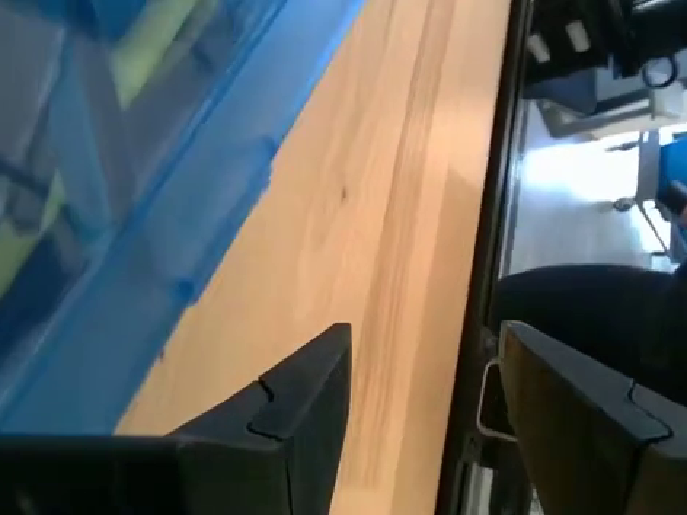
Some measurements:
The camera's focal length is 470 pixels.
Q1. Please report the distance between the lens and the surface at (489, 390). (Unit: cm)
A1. around 27.3 cm

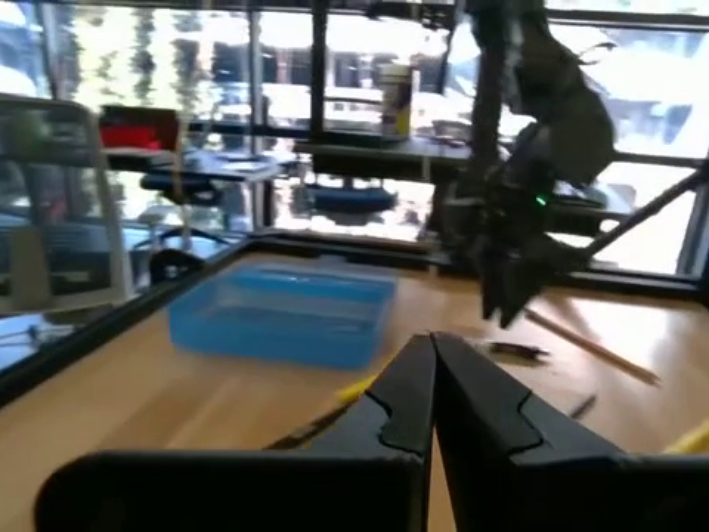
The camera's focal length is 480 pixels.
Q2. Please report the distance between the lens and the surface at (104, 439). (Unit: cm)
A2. around 35.9 cm

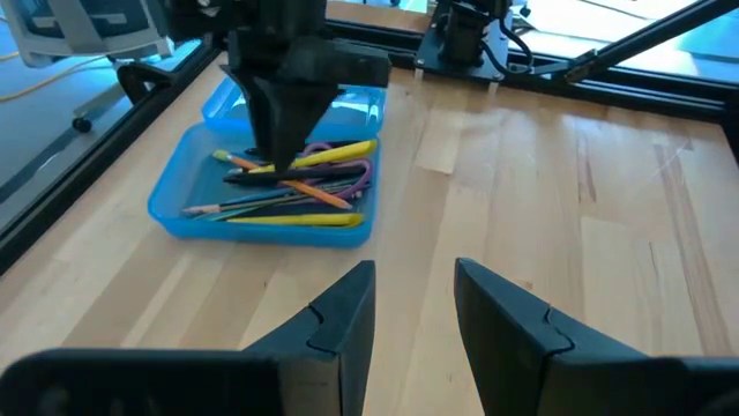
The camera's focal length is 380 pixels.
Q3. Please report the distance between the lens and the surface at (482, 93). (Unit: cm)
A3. around 52.1 cm

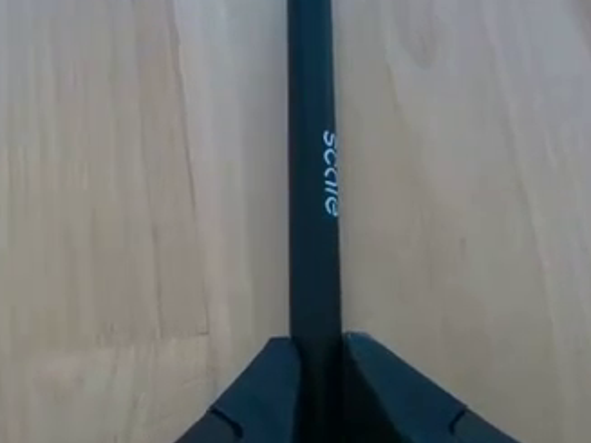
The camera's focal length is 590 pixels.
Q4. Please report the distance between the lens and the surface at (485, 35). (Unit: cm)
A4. around 14.8 cm

